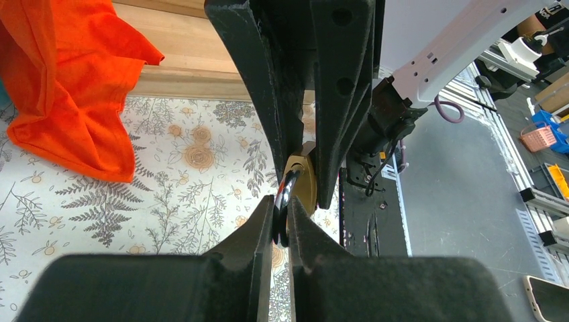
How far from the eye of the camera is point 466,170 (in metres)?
0.672

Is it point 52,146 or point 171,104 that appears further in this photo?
point 171,104

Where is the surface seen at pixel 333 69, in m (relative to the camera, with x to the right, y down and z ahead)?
(0.021, -0.041, 0.126)

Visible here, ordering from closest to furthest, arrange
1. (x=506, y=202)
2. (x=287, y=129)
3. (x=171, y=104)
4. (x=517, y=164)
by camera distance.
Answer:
1. (x=287, y=129)
2. (x=171, y=104)
3. (x=506, y=202)
4. (x=517, y=164)

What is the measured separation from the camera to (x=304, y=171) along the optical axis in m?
0.155

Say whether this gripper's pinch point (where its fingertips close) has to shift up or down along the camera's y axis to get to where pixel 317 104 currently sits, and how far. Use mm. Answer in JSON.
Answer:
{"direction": "up", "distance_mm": 48}

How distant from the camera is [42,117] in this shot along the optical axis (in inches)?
13.23

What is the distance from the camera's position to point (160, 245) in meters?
0.342

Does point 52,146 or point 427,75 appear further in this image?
point 427,75

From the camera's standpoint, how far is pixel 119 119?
1.286 feet

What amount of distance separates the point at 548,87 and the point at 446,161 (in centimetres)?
409.0

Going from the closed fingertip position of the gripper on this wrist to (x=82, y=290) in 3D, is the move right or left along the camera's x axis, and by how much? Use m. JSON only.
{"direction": "left", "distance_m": 0.020}

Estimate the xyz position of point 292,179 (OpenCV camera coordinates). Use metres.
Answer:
(0.003, 0.007, 0.140)

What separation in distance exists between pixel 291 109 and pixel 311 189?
0.049 metres

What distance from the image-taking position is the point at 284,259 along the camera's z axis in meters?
0.392

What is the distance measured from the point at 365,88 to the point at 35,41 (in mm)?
311

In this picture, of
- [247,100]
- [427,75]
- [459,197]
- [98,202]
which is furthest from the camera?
[459,197]

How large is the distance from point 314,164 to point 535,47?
4.720 ft

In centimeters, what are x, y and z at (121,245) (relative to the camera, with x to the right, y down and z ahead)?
(-18.7, 9.3, 32.7)

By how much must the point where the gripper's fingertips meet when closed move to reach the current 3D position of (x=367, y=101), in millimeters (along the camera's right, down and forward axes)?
(54, -58, 34)

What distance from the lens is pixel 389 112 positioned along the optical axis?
0.468 metres

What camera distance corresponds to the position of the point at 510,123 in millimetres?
2872

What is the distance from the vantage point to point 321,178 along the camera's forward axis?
0.533 feet

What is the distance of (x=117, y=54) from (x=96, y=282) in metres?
0.516

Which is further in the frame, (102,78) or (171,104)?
(171,104)

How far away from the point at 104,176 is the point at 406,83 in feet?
1.431

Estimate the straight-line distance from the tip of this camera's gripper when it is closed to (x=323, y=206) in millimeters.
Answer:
36
